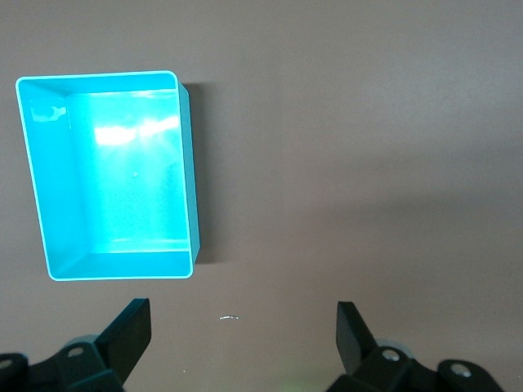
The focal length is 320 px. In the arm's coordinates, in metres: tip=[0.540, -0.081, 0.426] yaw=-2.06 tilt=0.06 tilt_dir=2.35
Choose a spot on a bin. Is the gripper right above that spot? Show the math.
Bin: at (190, 187)
Where the gripper would land: (263, 198)
Error right in the image ≈ -0.123 m
Error up in the image ≈ 0.027 m
Image right, in the arm's axes = (cos(yaw), sin(yaw)) = (cos(-2.06), sin(-2.06)) = (-0.470, -0.883)
Image up, in the arm's axes = (-sin(yaw), cos(yaw)) = (0.883, -0.470)
Move = error right * image right + error up * image up = -0.123 * (-0.470, -0.883) + 0.027 * (0.883, -0.470) = (0.082, 0.096) m
Target = tip + move = (0.540, -0.081) + (0.082, 0.096) = (0.622, 0.015) m
Length of the move = sqrt(0.082^2 + 0.096^2) = 0.126 m
Lined up (within 0.02 m)? 0.126 >= 0.02, so no
